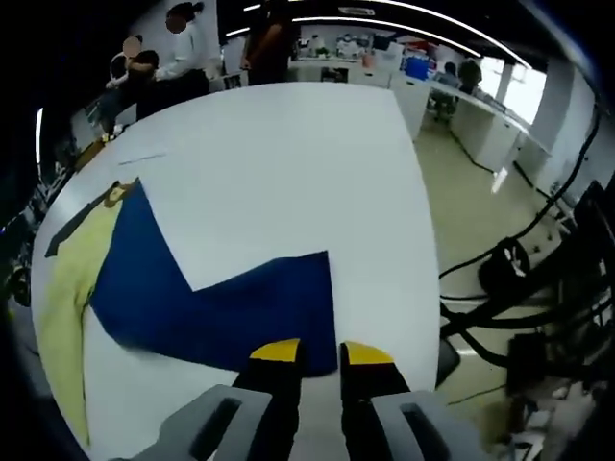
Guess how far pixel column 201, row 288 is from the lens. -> about 5.6 inches
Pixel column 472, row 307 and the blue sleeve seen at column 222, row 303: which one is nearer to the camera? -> the blue sleeve seen at column 222, row 303
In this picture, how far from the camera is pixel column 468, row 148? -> about 72.6 inches
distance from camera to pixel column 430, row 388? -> about 3.9 inches
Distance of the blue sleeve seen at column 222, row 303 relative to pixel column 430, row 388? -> about 6.3 inches
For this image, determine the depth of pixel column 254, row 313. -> about 5.1 inches
